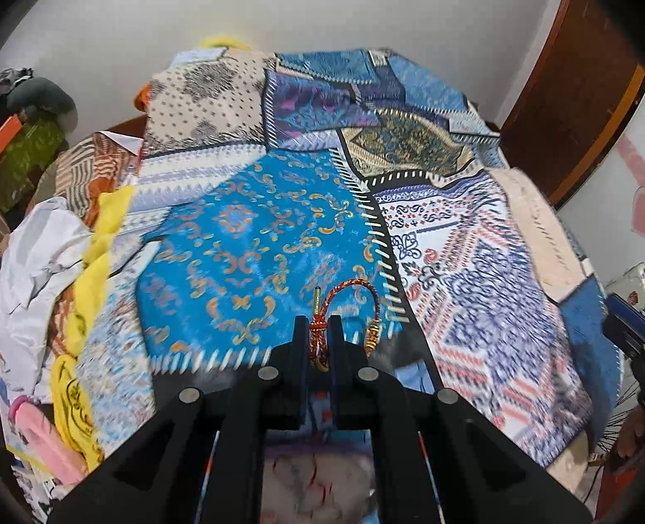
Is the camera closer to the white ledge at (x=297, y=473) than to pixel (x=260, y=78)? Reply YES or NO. White ledge not found
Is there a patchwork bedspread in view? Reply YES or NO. YES
